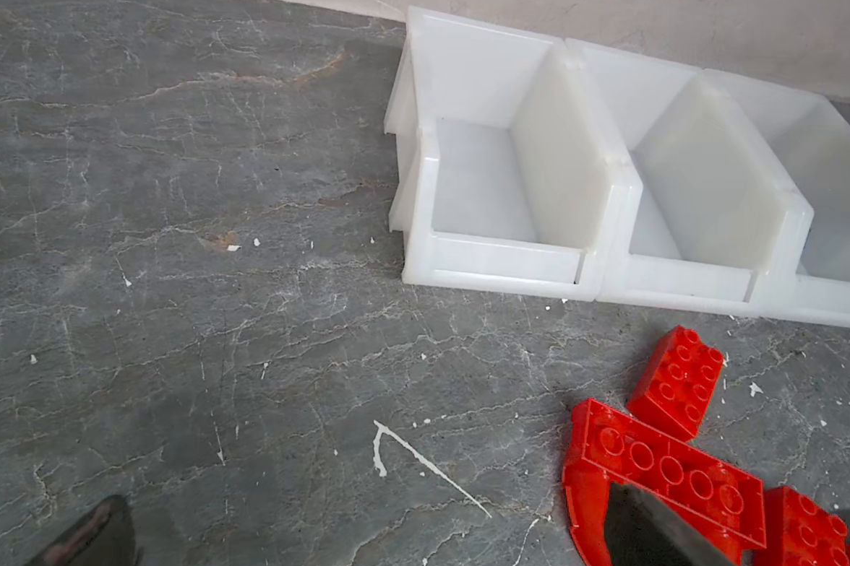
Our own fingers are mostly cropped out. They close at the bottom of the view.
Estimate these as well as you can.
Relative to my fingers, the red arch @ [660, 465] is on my right.
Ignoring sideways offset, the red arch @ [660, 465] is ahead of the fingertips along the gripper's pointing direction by 4.5 inches.
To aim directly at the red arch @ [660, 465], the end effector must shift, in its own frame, down.
